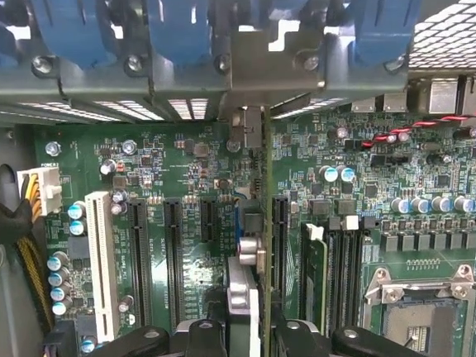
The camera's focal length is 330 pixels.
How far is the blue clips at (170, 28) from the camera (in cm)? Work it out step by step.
Real size ≈ 1.1 cm
Endpoints: (149, 28), (209, 28)
Size in pixels = 209 − 149 = 60 px
Depth = focal length × real size ÷ size in pixels = 330 × 1.1 ÷ 60 = 6.1 cm
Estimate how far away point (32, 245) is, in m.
0.17
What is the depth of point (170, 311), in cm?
19.7
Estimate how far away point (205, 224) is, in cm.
18.5
